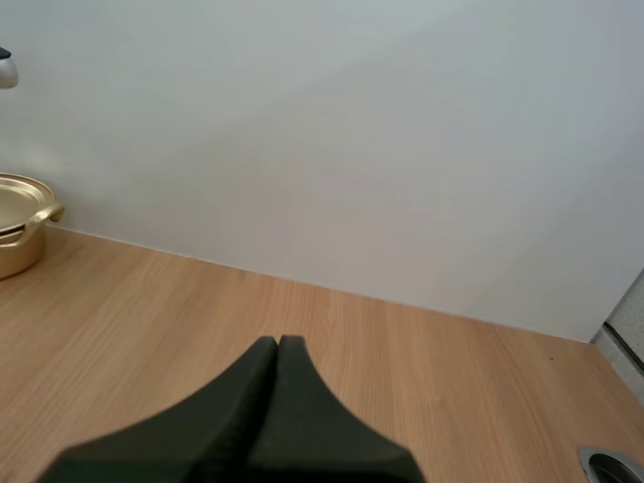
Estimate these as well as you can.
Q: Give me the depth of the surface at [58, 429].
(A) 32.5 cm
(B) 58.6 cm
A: (A)
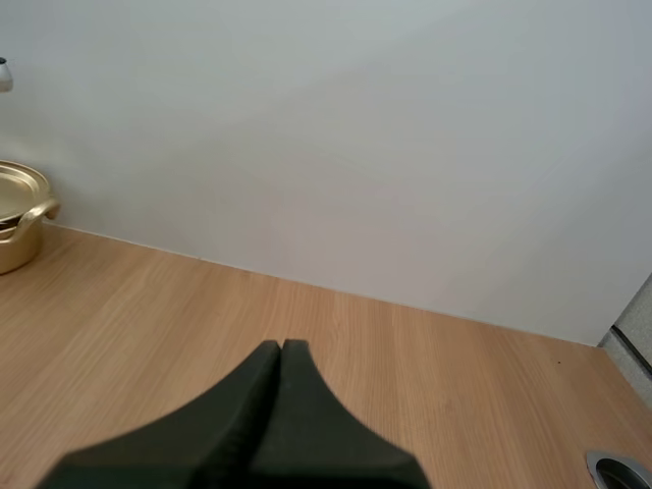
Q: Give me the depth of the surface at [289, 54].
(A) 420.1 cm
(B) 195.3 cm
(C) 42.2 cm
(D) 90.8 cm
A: (C)
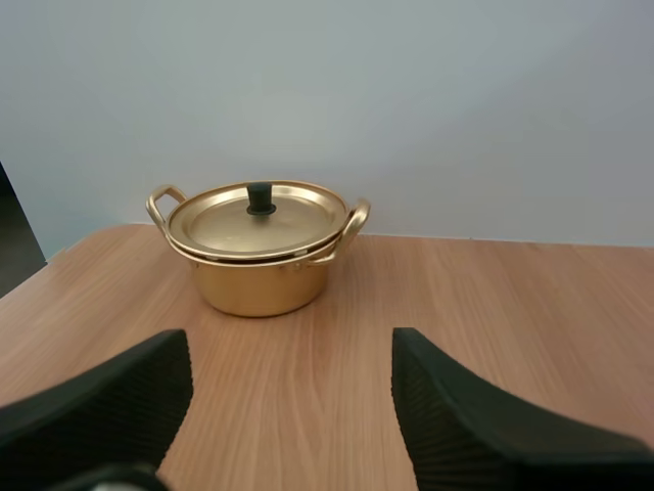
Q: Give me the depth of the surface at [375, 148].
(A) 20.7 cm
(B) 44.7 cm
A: (B)
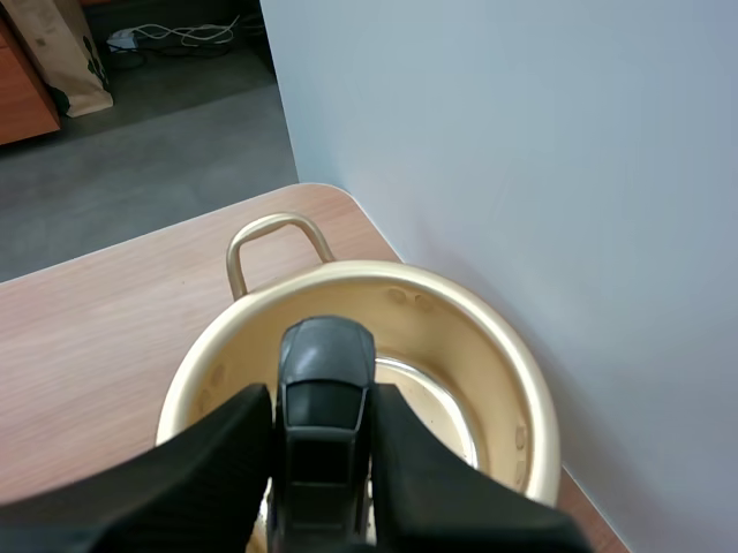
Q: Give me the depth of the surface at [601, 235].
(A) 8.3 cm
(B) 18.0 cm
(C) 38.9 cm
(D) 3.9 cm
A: (B)
